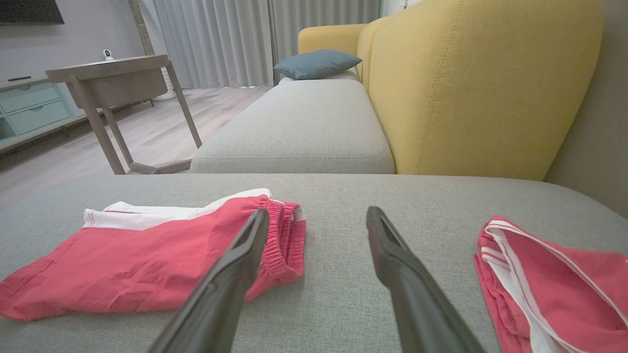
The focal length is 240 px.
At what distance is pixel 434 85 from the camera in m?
0.454

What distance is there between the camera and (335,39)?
2421mm

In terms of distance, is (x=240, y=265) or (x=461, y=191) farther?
(x=461, y=191)

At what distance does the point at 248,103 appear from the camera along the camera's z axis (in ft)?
8.709

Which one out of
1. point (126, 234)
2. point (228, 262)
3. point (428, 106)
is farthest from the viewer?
point (428, 106)

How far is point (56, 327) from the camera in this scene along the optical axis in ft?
0.695

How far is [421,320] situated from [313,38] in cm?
291.8

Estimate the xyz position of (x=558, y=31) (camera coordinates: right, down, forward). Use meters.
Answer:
(0.400, -0.270, 0.367)

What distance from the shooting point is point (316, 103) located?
36.01 inches

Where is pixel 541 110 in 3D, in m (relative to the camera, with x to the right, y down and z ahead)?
(0.422, -0.158, 0.430)

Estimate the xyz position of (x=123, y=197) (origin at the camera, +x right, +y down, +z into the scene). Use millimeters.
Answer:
(-323, 3, 401)

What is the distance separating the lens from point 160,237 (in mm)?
258

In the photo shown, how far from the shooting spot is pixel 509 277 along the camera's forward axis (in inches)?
8.28

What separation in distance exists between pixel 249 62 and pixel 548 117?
371.9 centimetres

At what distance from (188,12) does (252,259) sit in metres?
4.279

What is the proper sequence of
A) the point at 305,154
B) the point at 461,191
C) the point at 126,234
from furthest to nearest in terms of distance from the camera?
the point at 305,154, the point at 461,191, the point at 126,234

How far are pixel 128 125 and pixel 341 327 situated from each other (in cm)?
275.2

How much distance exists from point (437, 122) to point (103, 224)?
58.3 centimetres

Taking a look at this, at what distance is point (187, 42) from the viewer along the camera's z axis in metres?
3.341

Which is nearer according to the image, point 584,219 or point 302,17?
point 584,219

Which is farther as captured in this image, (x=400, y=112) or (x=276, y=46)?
(x=276, y=46)

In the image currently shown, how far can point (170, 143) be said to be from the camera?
1.708 meters

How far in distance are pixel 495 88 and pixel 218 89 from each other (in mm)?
3721
